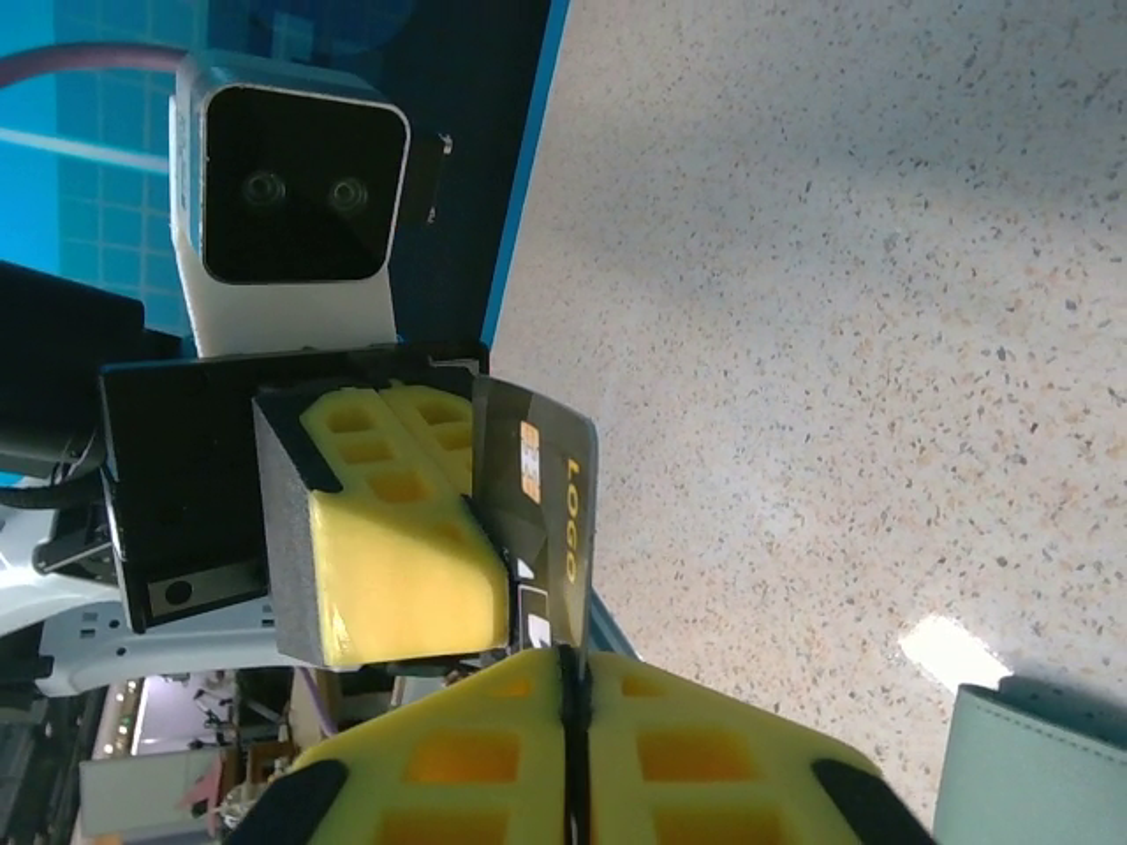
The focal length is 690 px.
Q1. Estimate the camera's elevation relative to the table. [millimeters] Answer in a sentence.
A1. The camera is 248mm above the table.

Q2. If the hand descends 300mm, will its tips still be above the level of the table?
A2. no

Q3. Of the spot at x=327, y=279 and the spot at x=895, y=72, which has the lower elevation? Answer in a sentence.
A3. The one that's lower is the spot at x=895, y=72.

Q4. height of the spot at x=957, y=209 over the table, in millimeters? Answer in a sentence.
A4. Relative to the table, the height of the spot at x=957, y=209 is 0mm.

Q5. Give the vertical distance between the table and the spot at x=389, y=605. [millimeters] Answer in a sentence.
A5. The spot at x=389, y=605 is 221mm above the table.

